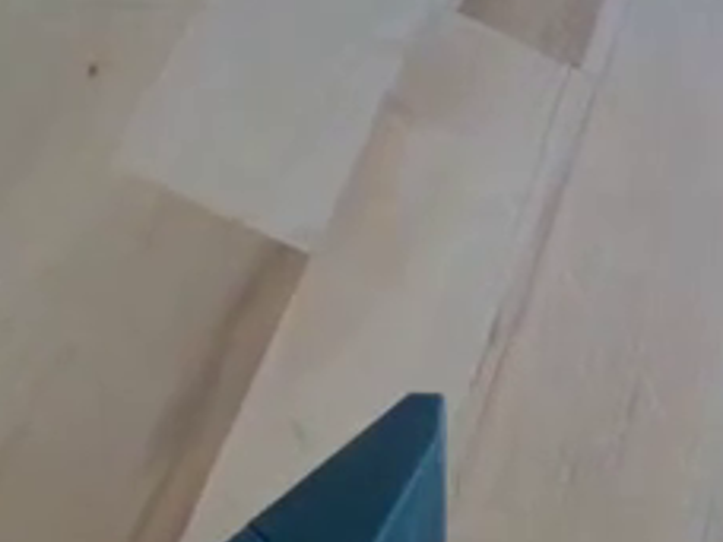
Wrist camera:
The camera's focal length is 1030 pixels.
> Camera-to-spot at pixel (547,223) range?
217mm or so.
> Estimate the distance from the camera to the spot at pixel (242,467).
189mm.
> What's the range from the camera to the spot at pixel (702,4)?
247mm, roughly.
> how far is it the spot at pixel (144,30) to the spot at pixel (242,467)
Approximately 92mm.
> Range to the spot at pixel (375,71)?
That's 222mm.
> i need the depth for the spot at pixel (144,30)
215mm, roughly.
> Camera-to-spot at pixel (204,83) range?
That's 213mm.
